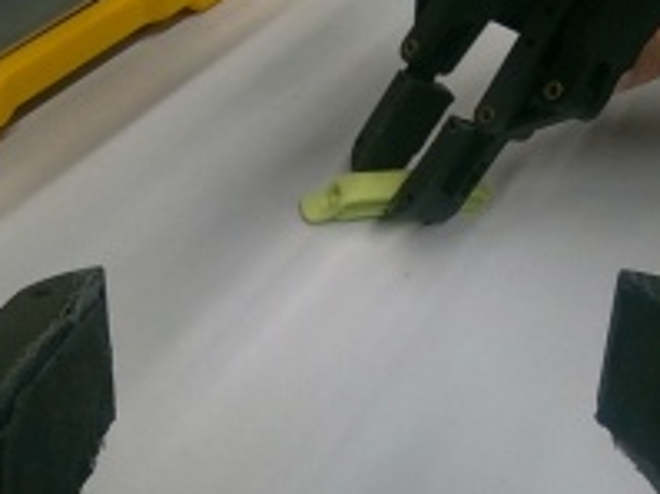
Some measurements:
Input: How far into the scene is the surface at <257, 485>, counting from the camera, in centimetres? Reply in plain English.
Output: The distance from the camera to the surface at <257, 485> is 19.4 cm.
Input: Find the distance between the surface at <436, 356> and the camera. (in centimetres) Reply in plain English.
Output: Seen from the camera, the surface at <436, 356> lies at a depth of 22.6 cm.
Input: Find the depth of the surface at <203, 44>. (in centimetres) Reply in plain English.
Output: The depth of the surface at <203, 44> is 33.2 cm.
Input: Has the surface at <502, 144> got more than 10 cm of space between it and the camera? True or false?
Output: true
